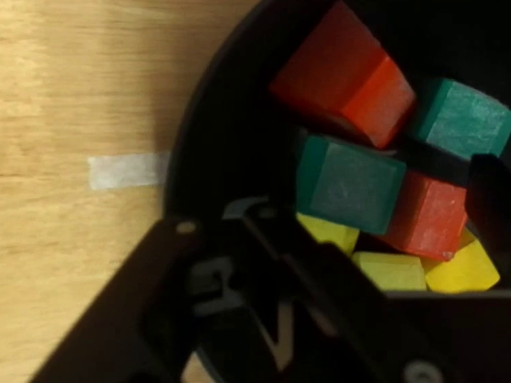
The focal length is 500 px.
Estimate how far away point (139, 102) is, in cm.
19.5
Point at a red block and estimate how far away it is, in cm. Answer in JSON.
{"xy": [435, 219], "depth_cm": 17.3}
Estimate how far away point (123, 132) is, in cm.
19.6
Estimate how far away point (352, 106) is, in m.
0.157
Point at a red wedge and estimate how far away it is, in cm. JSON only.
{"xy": [334, 64], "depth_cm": 16.3}
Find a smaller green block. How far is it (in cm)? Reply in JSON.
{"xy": [472, 121], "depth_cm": 17.5}
